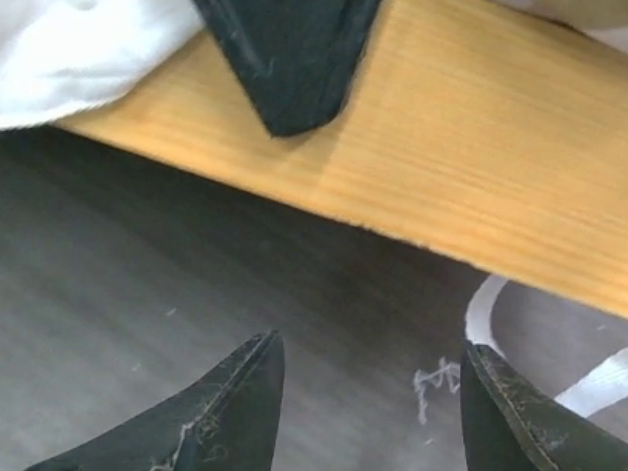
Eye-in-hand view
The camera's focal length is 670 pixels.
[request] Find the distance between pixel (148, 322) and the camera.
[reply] 0.245 metres
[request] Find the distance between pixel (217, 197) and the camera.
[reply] 0.291 metres
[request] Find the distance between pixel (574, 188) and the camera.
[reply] 0.125 metres
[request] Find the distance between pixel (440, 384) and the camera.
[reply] 0.263 metres
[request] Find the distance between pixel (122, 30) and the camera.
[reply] 0.109 metres
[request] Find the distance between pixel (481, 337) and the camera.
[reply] 0.279 metres
